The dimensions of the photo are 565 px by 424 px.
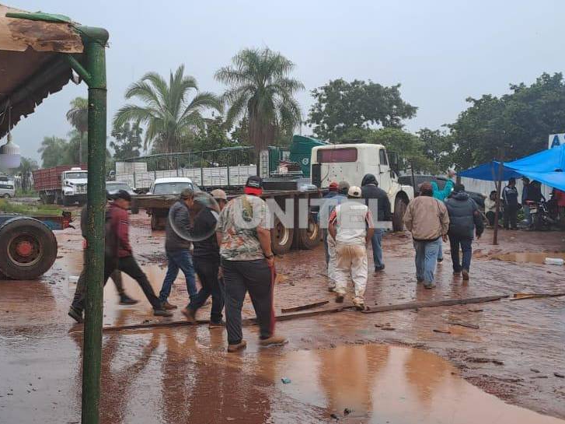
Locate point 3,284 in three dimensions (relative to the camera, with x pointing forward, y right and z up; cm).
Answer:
(968, -427, -111)

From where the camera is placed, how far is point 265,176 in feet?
74.9

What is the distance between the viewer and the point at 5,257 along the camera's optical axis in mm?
9814

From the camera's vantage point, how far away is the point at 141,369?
5551 mm

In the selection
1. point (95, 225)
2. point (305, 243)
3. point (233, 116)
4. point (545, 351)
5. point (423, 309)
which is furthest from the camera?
point (233, 116)

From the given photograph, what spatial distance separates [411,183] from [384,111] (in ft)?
91.7

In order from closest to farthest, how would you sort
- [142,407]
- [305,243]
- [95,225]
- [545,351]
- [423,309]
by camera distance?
[95,225] < [142,407] < [545,351] < [423,309] < [305,243]

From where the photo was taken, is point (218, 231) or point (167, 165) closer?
point (218, 231)

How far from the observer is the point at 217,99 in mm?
35551

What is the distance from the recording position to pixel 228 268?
6030mm

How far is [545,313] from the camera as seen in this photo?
27.6ft

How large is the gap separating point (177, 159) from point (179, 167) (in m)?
1.41

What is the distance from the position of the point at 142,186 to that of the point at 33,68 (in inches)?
1093

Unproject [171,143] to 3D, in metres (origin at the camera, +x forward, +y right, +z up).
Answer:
(35.07, -6.16, 3.79)

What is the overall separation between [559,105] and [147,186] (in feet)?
63.2

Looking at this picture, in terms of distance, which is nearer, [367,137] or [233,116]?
[233,116]

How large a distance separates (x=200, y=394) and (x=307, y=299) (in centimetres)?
417

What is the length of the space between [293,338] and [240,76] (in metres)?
25.1

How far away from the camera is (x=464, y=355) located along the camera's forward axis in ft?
20.3

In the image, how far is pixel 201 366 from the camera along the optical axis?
567cm

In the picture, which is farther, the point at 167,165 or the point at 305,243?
the point at 167,165

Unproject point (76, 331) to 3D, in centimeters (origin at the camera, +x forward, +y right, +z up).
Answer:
(676, -220, -128)

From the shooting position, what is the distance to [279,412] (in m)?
4.59
